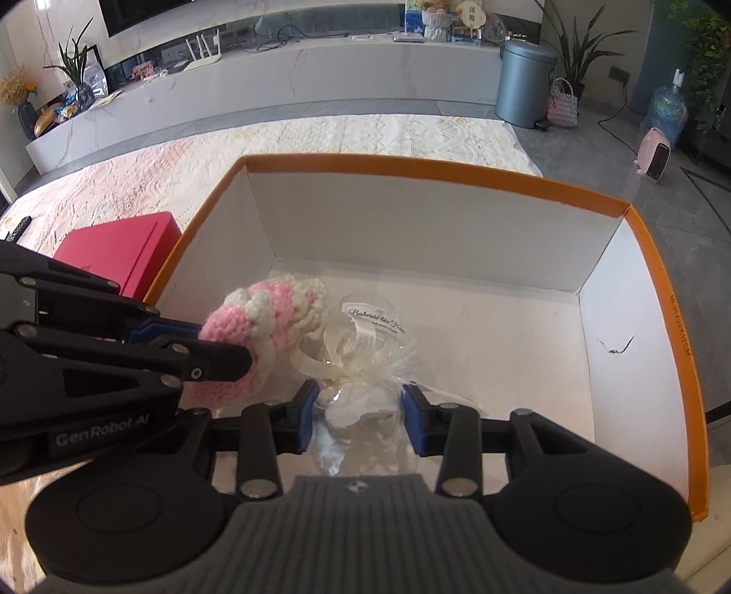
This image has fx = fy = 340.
[request] I'd like to know how much farther the spot at (x=135, y=120) is than the spot at (x=590, y=287) from where the camera is.
[reply] approximately 45.9 in
[request] Which is more close to camera, the spot at (x=443, y=234) or the spot at (x=228, y=66)?
[reply] the spot at (x=443, y=234)
[request] What's the z-distance of the spot at (x=586, y=182) from the camera?
[reply] approximately 41.4 in
[request] What depth does the camera see the spot at (x=537, y=93) at?
[reply] approximately 44.5 in
[request] What's the z-distance of the spot at (x=438, y=96) from the camera?
[reply] approximately 55.1 in
[request] Using depth, how far is the spot at (x=438, y=96) from the spot at (x=586, y=182)?
[reply] approximately 31.8 in
